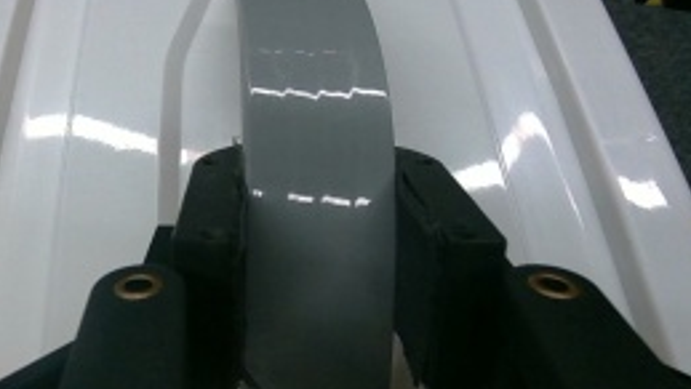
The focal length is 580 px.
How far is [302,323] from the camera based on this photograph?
0.082m

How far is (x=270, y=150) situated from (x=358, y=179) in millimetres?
13

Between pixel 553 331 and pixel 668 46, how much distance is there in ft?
4.132

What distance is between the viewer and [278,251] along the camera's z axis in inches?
3.14

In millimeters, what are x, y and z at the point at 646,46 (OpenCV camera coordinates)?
(553, -278, 1142)

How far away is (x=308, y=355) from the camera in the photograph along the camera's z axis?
8.3 cm

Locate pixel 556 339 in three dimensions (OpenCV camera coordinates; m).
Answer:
(0.020, 0.014, 0.062)

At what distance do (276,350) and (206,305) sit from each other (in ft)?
0.055

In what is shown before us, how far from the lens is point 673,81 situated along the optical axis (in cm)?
111.2

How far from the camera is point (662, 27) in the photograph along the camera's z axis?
45.90 inches

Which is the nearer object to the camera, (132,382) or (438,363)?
(132,382)

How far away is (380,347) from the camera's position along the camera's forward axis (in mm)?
84

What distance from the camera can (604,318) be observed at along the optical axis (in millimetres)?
66

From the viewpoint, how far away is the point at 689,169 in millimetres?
1034

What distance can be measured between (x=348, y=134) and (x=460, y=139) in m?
0.063

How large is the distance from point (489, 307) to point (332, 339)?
22 mm

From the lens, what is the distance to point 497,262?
0.234 feet

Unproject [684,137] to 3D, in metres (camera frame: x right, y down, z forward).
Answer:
(0.566, -0.100, 1.061)
